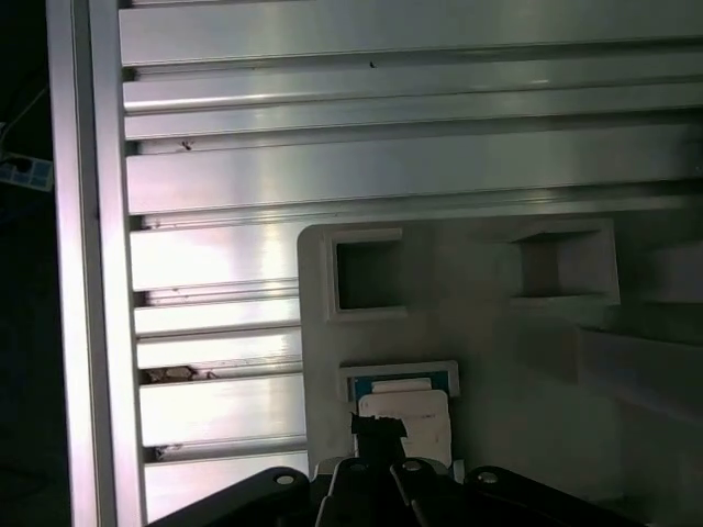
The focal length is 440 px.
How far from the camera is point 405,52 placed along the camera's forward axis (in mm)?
235

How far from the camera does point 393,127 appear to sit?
23.3 cm

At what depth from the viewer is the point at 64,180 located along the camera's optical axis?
224 millimetres

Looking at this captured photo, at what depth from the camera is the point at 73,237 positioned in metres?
0.222

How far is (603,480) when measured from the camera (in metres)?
0.223

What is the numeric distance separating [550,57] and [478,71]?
0.139ft

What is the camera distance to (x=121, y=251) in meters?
0.225

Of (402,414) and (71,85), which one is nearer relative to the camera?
(402,414)

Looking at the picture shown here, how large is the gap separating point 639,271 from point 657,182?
0.053 m

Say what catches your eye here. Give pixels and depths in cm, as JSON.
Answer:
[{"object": "chip", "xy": [415, 408], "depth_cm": 20.5}, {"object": "tray", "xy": [494, 362], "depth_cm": 22.2}]

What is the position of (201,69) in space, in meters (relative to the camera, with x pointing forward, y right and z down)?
(0.232, -0.080, -0.108)

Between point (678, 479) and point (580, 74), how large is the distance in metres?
0.222

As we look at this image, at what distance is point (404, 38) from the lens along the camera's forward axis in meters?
0.235

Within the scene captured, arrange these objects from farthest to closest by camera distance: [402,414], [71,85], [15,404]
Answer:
1. [15,404]
2. [71,85]
3. [402,414]

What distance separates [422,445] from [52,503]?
1179mm

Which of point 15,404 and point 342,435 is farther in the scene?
point 15,404

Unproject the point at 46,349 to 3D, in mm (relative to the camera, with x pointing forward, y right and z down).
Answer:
(1010, -711, 187)

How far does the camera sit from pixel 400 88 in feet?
0.767
